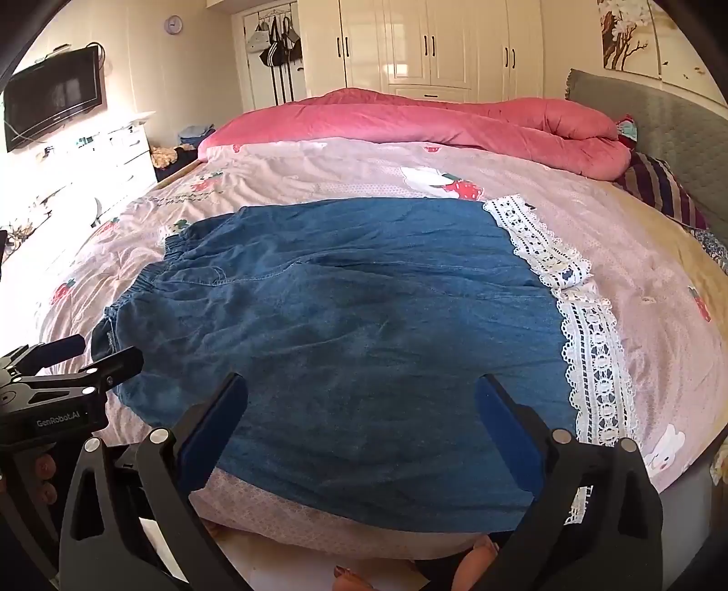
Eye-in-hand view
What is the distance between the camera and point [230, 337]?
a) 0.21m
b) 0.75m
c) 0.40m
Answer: a
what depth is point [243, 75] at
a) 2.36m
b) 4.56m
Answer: a
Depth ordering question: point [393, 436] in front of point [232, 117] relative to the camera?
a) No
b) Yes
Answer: b
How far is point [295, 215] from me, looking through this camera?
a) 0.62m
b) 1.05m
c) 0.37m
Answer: c
